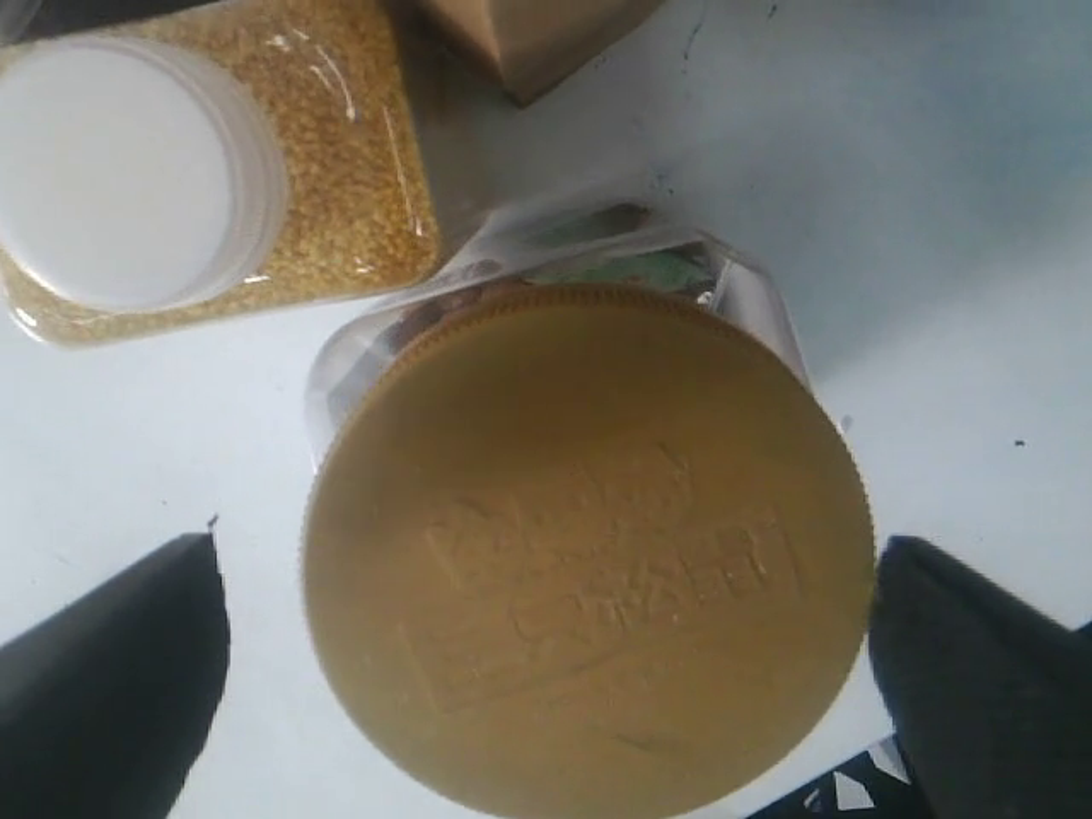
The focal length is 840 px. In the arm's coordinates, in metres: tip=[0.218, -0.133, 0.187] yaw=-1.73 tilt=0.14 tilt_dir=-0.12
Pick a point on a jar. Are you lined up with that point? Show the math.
Jar: at (232, 157)
Where the gripper would land: (553, 538)
Gap right in the picture ≈ -0.047 m
Gap up in the picture ≈ 0.061 m
Picture right, in the arm's axes = (cos(yaw), sin(yaw)) = (cos(-1.73), sin(-1.73)) = (-0.159, -0.987)
Picture up, in the arm's axes = (-sin(yaw), cos(yaw)) = (0.987, -0.159)
Move = gap right × picture right + gap up × picture up = -0.047 × (-0.159, -0.987) + 0.061 × (0.987, -0.159) = (0.068, 0.037) m
New position = tip + move = (0.218, -0.133) + (0.068, 0.037) = (0.286, -0.096) m
Length of the move = √(0.068² + 0.037²) = 0.077 m
Lined up (within 0.02 m)? 0.077 ≥ 0.02, so no
